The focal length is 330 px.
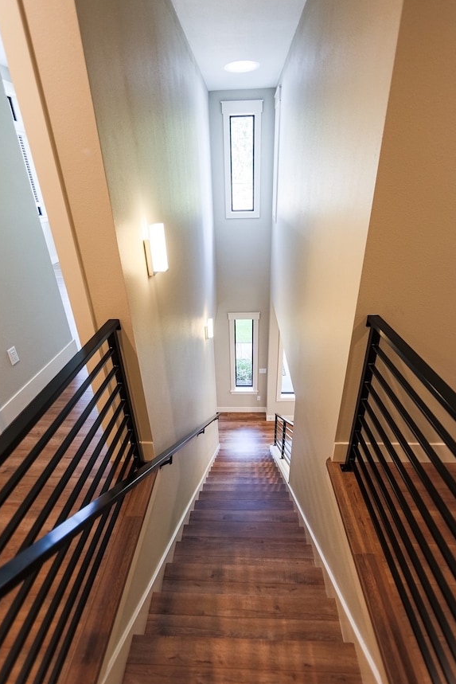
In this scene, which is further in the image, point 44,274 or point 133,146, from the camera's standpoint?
point 44,274

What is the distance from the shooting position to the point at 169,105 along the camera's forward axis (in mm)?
2219

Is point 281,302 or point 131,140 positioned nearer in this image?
point 131,140

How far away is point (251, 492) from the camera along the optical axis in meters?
3.51

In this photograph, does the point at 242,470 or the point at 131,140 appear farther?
the point at 242,470

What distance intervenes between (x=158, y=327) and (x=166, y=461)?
82cm

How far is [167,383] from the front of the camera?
2220 mm

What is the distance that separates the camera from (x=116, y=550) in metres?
1.48

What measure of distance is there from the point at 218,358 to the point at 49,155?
5.75 m

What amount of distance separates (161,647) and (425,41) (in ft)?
8.29

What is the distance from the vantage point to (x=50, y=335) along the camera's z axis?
2744 mm

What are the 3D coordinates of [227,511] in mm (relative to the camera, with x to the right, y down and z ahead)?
(-7, 1496, 2923)

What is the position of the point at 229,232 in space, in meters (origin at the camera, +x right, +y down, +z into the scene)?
(0.03, -1.89, 5.64)

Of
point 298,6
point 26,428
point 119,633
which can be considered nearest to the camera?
point 26,428

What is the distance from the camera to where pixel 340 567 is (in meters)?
1.71

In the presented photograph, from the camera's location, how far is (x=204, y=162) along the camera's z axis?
14.0ft

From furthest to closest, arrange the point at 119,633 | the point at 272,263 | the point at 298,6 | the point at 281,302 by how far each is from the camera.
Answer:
the point at 272,263 > the point at 281,302 > the point at 298,6 > the point at 119,633

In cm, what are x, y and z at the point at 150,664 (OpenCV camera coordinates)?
(-34, 141, 146)

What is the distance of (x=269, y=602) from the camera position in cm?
180

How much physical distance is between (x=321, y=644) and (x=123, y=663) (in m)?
0.88

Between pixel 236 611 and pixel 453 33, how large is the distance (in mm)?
2542

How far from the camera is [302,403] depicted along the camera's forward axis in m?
2.66

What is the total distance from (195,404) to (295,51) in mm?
3359
